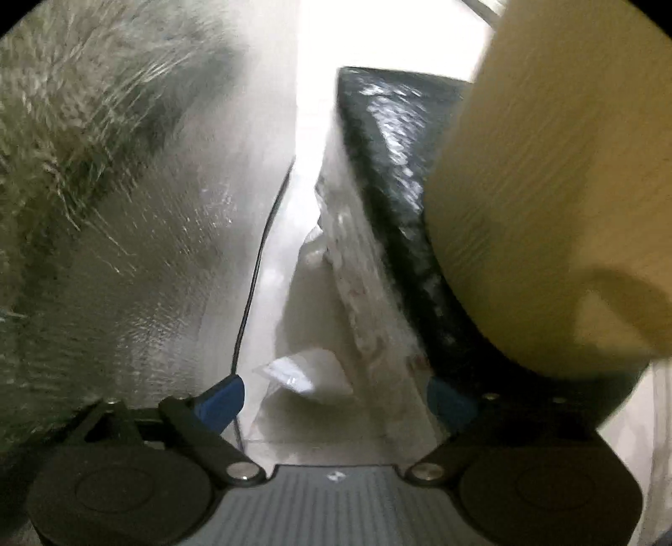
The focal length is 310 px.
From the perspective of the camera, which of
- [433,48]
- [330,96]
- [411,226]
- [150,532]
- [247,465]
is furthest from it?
[433,48]

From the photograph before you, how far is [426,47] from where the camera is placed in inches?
26.78

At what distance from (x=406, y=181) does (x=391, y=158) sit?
24mm

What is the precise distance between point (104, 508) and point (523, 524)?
7.8 centimetres

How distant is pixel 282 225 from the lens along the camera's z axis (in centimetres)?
45.7

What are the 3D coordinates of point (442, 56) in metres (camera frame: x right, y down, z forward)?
(0.322, -0.749, 0.675)

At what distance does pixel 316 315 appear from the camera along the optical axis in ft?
1.429

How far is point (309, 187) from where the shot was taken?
46.8 cm

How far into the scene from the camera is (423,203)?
20.1 centimetres

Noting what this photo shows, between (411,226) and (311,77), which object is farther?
(311,77)

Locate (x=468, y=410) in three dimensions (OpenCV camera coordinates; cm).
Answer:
(4.6, 3.6, 9.7)

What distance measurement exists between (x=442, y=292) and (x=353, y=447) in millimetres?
297

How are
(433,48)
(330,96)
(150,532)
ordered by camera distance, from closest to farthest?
(150,532)
(330,96)
(433,48)

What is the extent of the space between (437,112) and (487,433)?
290 mm

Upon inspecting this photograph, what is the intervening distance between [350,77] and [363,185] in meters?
0.133

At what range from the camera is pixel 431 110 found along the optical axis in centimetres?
24.9

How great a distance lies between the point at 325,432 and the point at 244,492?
1.210 feet

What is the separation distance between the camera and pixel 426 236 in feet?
0.636

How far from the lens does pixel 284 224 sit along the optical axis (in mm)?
457

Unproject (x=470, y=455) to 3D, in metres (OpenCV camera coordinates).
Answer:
(0.033, 0.036, 0.065)

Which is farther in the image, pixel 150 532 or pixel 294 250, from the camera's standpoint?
pixel 294 250

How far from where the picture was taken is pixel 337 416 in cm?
40.5

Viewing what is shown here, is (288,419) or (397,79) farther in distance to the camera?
(288,419)
